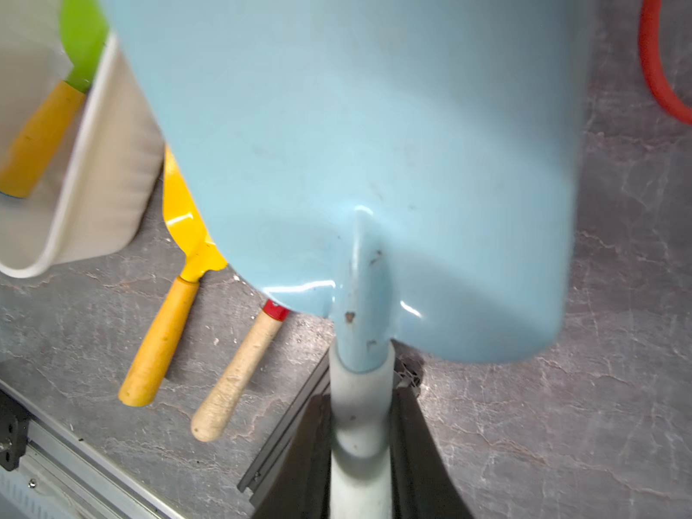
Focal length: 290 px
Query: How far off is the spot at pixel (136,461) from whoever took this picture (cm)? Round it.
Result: approximately 29 cm
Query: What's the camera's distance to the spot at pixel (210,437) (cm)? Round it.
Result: approximately 20 cm
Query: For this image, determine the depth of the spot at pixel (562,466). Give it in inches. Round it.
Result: approximately 7 in
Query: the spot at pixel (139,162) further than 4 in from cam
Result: yep
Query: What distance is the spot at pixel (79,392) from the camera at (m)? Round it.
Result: approximately 0.31 m
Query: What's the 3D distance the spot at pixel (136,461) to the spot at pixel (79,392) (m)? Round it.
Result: approximately 0.09 m
